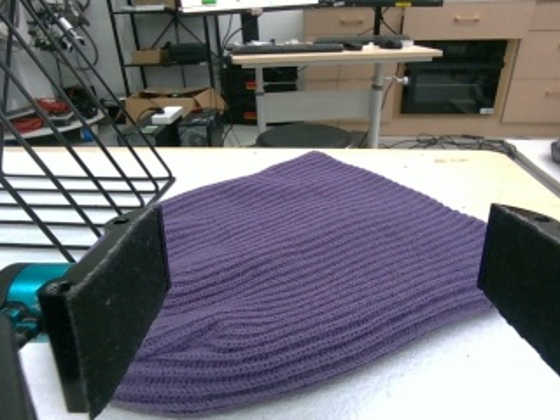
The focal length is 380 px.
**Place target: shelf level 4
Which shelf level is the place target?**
Level 4

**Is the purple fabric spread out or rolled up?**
Spread out

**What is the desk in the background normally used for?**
Working at

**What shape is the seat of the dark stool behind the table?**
Round

**Where along the depth axis is point (198,114), counting from the camera?**
6.4 ft

**Under 16 ft from the camera, point (27,84)? True or false?**
True

**is the spot at (322,263) closer than 0.31 ft to the camera
True or false?**
False

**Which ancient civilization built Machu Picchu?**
The Inca civilization built Machu Picchu.

